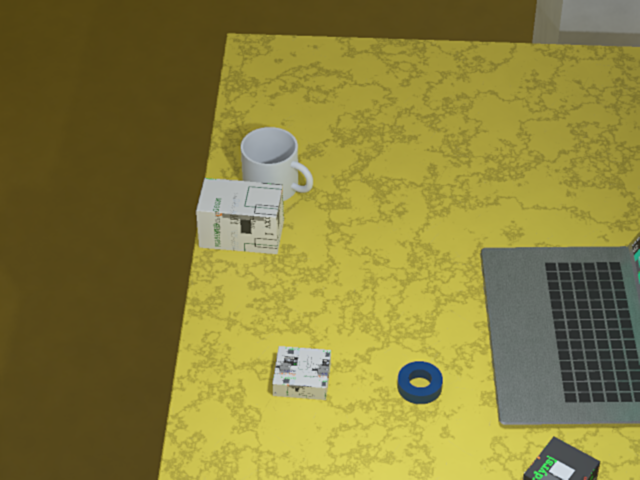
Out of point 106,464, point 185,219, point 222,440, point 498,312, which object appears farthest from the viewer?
point 185,219

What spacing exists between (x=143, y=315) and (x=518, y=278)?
1356mm

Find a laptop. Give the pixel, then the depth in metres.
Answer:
[564, 334], 2.304 metres

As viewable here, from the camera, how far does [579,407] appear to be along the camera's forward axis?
87.13 inches

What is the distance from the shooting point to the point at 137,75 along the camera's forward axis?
4.126 metres

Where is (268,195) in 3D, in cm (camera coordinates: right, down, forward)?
(-7.6, -6.6, 241.1)

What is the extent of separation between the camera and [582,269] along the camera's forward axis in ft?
7.852

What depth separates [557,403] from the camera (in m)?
2.218

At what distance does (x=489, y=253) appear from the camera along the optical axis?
7.934ft

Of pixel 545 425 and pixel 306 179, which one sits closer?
pixel 545 425

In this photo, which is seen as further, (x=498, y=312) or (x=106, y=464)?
(x=106, y=464)

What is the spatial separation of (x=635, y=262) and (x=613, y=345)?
0.162 metres

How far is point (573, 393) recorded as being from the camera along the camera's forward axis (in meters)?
2.229

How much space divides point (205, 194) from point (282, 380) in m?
0.340

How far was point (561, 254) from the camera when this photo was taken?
2416 millimetres

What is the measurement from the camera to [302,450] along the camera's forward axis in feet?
7.148

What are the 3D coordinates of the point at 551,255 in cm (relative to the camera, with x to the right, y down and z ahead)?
(34.4, 2.3, 241.5)

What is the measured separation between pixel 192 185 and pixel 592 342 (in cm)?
171.4
